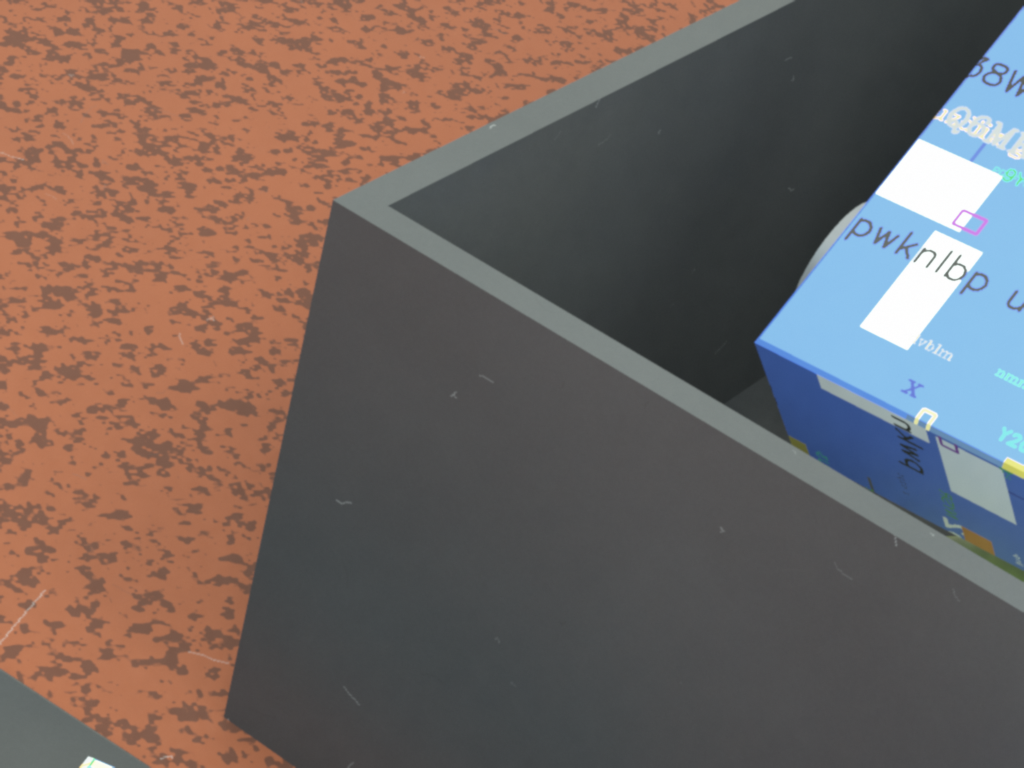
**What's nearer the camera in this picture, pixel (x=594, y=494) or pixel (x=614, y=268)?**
Of the two, pixel (x=594, y=494) and pixel (x=614, y=268), the one nearest the camera is pixel (x=594, y=494).

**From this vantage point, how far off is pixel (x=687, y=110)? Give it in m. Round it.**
The camera sees pixel (x=687, y=110) at a depth of 0.58 m.

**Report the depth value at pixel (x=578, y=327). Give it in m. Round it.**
From the lens, pixel (x=578, y=327) is about 0.48 m away.

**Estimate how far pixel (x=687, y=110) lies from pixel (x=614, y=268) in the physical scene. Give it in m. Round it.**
The actual distance between pixel (x=614, y=268) and pixel (x=687, y=110) is close to 0.04 m.

